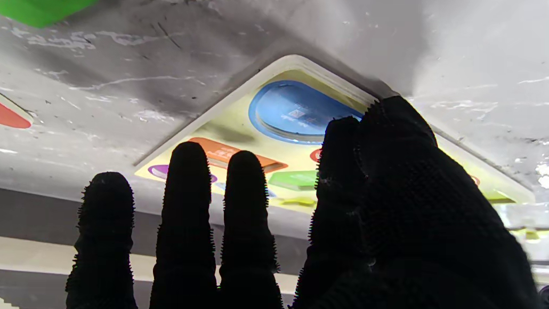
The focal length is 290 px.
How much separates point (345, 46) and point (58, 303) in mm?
495

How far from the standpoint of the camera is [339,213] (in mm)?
101

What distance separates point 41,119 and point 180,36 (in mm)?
113

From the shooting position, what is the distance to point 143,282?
1.505ft

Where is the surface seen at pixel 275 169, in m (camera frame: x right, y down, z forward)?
(0.000, 0.008, 0.168)

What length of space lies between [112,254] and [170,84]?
2.44 inches

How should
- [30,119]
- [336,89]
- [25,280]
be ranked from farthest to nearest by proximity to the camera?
1. [25,280]
2. [30,119]
3. [336,89]

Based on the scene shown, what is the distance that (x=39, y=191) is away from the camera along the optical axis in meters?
0.348

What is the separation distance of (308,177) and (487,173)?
10.0 cm

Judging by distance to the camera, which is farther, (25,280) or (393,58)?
(25,280)

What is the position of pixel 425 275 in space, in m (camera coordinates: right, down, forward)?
(0.022, 0.018, 0.046)

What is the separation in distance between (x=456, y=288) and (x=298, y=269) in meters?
0.666

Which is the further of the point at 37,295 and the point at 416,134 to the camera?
the point at 37,295

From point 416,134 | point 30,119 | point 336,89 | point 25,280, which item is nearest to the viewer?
point 416,134

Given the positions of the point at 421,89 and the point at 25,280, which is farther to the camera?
the point at 25,280

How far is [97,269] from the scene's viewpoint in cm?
8.6

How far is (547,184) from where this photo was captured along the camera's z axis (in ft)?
0.636

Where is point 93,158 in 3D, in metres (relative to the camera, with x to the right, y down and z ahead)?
(-0.133, 0.003, 0.202)

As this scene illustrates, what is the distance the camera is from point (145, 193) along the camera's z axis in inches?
12.40

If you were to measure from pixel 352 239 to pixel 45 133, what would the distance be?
176mm

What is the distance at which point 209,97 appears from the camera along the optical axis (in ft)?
0.371

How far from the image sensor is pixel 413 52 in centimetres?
8.5

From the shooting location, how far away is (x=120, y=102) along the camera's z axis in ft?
0.396
